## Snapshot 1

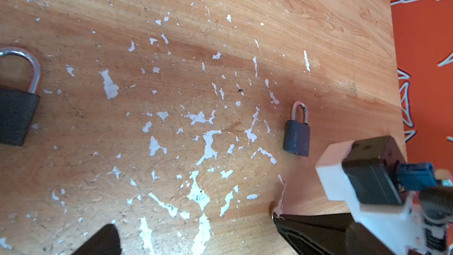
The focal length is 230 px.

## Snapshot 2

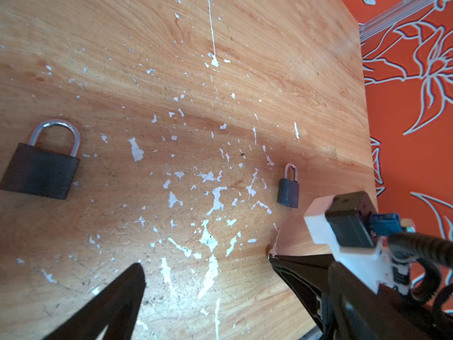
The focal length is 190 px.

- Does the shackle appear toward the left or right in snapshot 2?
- left
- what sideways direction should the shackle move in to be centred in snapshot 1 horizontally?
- right
